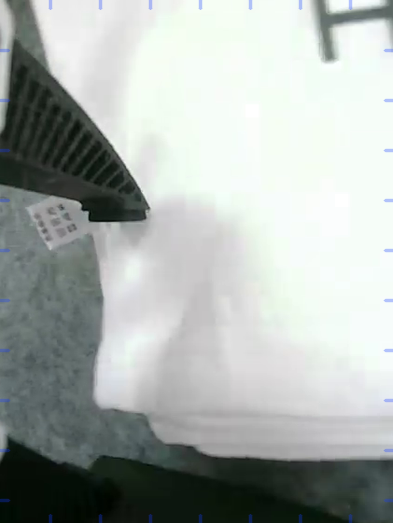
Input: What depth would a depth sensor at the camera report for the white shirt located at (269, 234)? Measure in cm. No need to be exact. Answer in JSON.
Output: {"answer_cm": 12}
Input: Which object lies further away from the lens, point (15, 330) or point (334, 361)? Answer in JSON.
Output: {"answer": "point (15, 330)"}
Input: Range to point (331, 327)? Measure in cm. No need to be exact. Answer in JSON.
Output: {"answer_cm": 11}
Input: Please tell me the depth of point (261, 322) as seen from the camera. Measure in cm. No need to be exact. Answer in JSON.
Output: {"answer_cm": 12}
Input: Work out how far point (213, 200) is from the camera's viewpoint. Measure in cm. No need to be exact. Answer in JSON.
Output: {"answer_cm": 12}
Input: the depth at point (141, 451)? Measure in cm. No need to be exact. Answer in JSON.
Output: {"answer_cm": 14}
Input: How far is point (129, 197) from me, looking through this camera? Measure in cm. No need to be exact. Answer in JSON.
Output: {"answer_cm": 12}
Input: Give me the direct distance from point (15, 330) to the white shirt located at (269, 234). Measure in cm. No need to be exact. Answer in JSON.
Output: {"answer_cm": 11}
